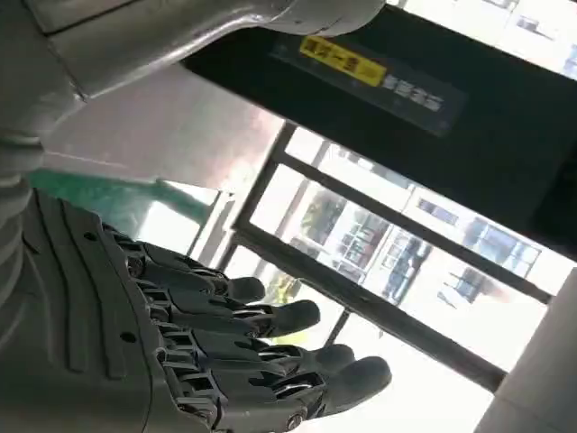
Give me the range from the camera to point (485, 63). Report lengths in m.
0.370
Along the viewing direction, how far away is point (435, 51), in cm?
38.4
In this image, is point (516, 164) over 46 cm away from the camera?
No.
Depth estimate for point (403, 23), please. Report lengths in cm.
39.4
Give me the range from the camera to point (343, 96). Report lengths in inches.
16.2
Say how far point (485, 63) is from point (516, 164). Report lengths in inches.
4.0
